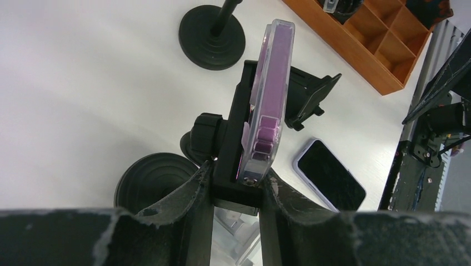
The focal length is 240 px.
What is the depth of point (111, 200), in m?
0.321
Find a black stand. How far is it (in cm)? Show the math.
Pixel: (211, 37)
Opposite edges: (179, 39), (243, 33)
Size in the image = sqrt((243 - 179)**2 + (39 - 33)**2) = 64 px
Physical size ~ 10.8 cm
Distance = focal length * physical size / size in the image = 240 * 10.8 / 64 = 40.5 cm
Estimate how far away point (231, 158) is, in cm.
11.1
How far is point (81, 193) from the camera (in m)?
0.310
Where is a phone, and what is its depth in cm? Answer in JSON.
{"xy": [317, 166], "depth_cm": 41.8}
